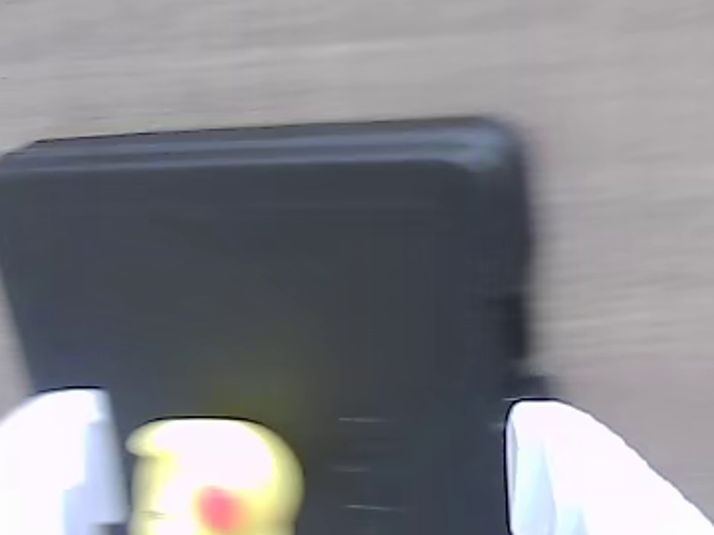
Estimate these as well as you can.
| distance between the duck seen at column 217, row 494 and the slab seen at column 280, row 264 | 5.3 cm |
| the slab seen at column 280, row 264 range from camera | 22.2 cm |
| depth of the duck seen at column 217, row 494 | 23.0 cm |
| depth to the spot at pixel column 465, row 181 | 20.2 cm |
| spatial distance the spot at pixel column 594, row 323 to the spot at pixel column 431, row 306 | 3.4 cm |
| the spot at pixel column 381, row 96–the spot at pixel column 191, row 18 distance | 4.4 cm |
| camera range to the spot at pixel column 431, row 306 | 21.6 cm |
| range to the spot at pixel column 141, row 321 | 23.9 cm |
